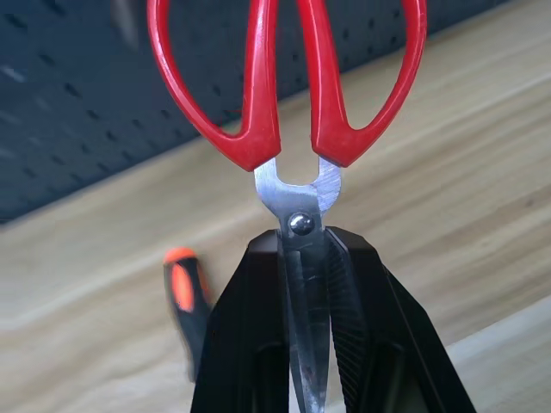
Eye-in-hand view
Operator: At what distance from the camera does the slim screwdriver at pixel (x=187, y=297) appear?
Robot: About 20.1cm.
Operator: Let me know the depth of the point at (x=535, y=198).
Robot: Roughly 20.5cm.
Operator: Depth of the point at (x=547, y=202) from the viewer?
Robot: Estimated at 20.2cm.
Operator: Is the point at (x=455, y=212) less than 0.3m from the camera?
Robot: Yes.
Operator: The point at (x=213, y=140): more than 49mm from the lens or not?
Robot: Yes.
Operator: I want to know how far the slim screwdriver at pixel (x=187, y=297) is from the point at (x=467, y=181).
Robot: I get 19.2cm.
